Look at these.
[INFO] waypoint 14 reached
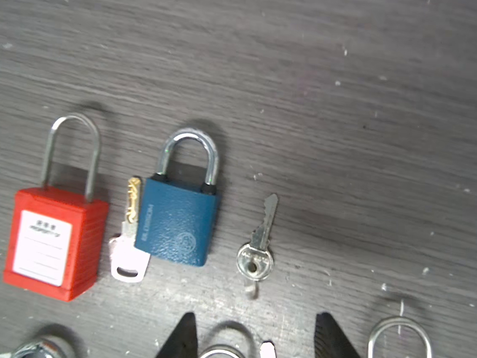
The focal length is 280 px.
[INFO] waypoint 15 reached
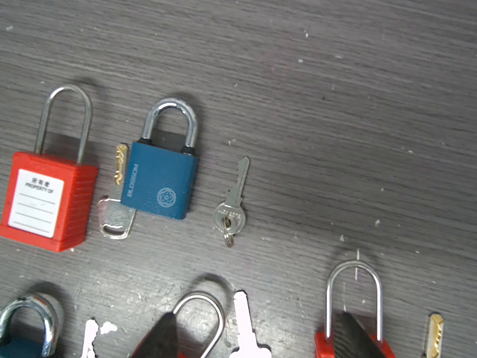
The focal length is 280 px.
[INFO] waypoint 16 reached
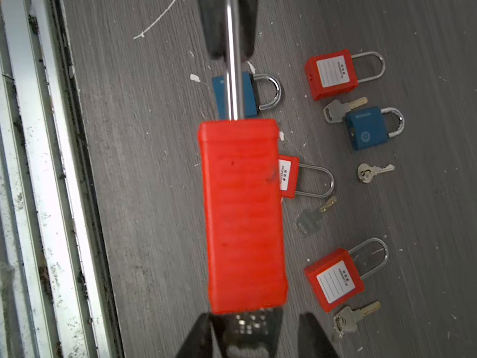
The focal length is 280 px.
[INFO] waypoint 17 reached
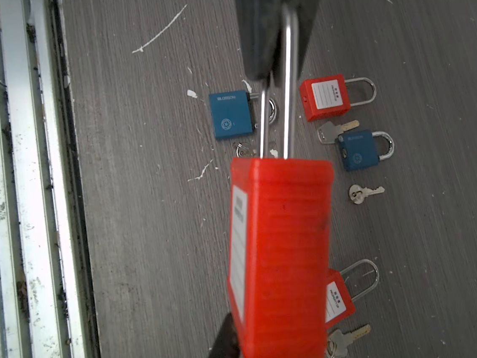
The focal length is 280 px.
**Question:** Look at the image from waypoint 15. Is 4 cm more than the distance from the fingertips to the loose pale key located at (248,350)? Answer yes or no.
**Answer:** no

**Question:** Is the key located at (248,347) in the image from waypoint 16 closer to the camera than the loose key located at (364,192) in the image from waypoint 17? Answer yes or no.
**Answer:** yes

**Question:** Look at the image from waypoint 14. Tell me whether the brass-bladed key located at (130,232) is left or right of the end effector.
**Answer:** left

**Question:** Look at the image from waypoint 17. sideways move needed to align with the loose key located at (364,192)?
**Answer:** right by 12.0 cm

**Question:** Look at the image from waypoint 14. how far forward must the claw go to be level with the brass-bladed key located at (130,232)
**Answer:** 6.1 cm

